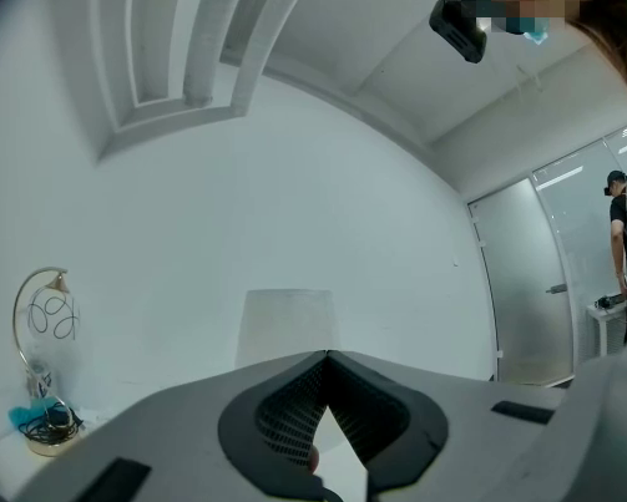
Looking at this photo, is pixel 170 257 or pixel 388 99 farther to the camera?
pixel 388 99

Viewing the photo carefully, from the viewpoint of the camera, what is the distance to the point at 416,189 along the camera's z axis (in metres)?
1.411

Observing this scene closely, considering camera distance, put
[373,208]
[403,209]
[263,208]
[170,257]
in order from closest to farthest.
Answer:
[170,257] < [263,208] < [373,208] < [403,209]

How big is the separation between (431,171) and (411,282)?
1542mm

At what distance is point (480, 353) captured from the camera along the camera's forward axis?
124.8 cm

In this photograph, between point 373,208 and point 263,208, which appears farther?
point 373,208

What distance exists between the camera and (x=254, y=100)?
0.872m

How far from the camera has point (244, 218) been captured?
0.666 m

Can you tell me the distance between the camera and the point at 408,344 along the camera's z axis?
0.844 m

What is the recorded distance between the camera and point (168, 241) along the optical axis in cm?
52.5

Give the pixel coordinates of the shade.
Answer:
(287, 326)

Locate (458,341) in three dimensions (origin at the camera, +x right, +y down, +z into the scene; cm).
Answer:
(107.8, 68.9, 108.8)

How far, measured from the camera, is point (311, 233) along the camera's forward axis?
0.777m

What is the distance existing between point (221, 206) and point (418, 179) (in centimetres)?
160.6

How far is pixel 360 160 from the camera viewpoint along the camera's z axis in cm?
113.1

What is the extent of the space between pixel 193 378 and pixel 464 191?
3.203 meters

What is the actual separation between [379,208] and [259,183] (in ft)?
2.256

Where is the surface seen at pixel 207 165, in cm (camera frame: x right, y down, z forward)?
(-41.2, -33.1, 65.5)
